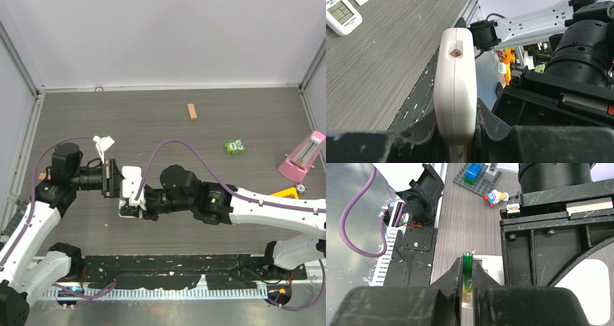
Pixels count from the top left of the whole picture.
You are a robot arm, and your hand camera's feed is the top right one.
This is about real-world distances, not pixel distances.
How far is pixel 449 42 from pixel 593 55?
0.503 feet

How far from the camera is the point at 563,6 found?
43.7cm

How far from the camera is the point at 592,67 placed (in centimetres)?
16.4

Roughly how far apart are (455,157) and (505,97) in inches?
3.58

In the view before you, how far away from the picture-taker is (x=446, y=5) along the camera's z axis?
56.6 centimetres

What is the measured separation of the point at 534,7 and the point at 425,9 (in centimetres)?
49.9

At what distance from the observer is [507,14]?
2.633ft

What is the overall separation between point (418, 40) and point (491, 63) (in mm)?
500

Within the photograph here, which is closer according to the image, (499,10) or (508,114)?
(508,114)

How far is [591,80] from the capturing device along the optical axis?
0.513 ft

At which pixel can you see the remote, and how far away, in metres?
(454,71), 0.068 metres

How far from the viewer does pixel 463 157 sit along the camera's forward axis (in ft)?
0.282

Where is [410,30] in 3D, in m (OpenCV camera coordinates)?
(-0.141, -0.121, 0.411)

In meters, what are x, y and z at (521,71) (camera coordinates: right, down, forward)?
(0.045, -0.009, 0.159)

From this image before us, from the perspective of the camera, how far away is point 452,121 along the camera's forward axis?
0.070 metres

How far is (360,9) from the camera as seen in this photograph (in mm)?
307

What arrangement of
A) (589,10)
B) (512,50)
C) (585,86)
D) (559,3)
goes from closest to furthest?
(585,86) < (589,10) < (559,3) < (512,50)

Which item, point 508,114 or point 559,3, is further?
point 559,3
